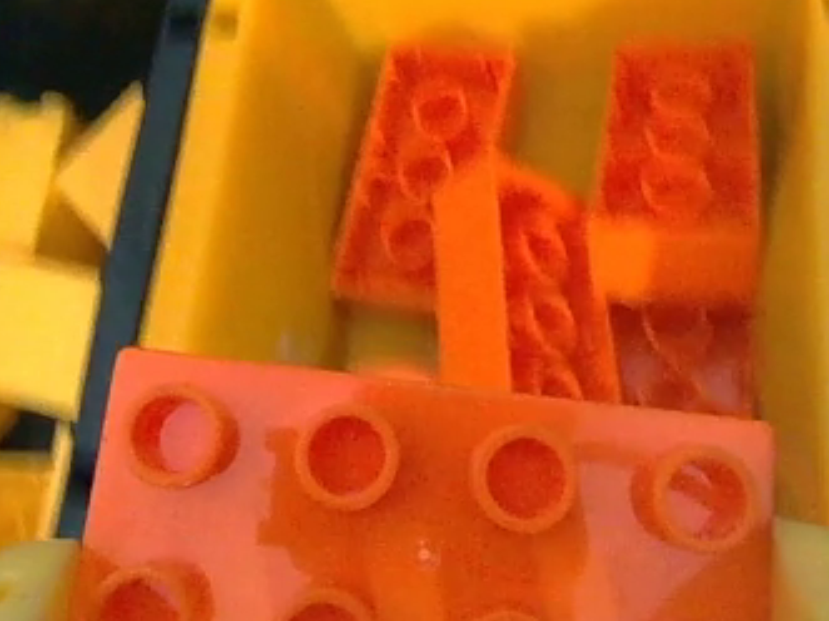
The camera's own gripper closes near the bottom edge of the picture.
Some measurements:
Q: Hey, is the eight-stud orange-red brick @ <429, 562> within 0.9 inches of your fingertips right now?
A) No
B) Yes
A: B) Yes
